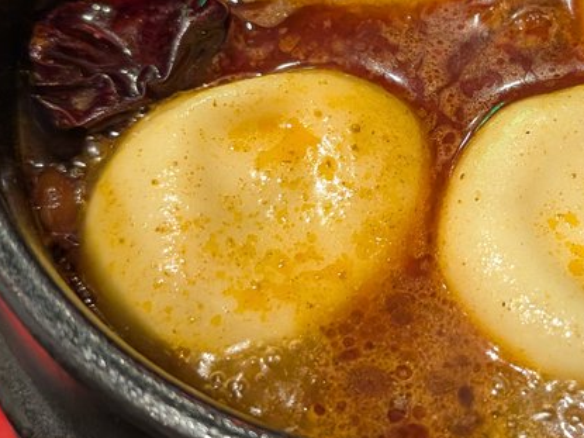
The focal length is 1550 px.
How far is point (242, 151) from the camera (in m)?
0.232
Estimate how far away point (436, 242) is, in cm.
22.9
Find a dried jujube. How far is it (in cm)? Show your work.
Position in the image: (121, 54)
Edges: (31, 83), (228, 19)
Apparent span = sqrt((228 - 31)^2 + (83 - 19)^2) = 207 px
Actual span ≈ 3.2 cm
Distance from the camera = focal length * actual span / apparent span = 1550 * 3.2 / 207 = 24.0 cm
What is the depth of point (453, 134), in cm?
23.9
